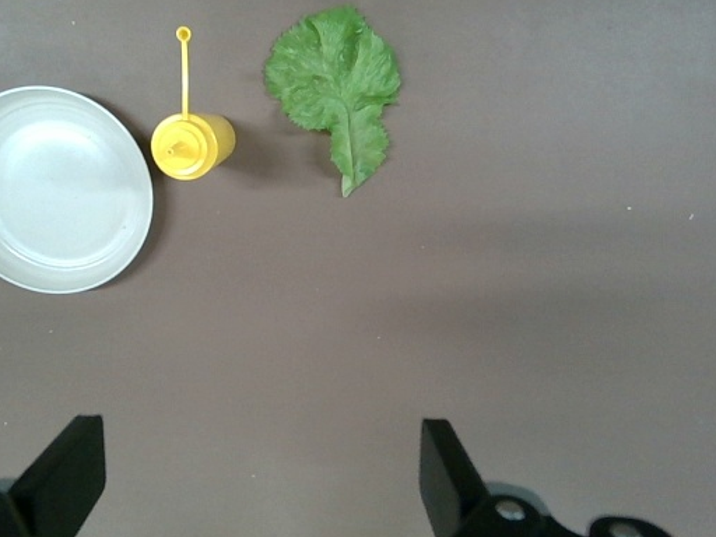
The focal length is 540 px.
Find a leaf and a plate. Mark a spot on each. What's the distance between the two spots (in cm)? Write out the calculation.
Leaf: pixel (332, 72), depth ≈ 49.8 cm
Plate: pixel (45, 176), depth ≈ 52.5 cm
Difference in the image plane ≈ 29.3 cm
Depth difference = 52.5 − 49.8 = 2.7 cm
Distance = √(difference in the image plane² + depth difference²) = √(29.3² + 2.7²) = 29.4 cm
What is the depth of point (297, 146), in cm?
52.6
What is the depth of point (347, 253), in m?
0.548
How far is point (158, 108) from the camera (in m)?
0.518
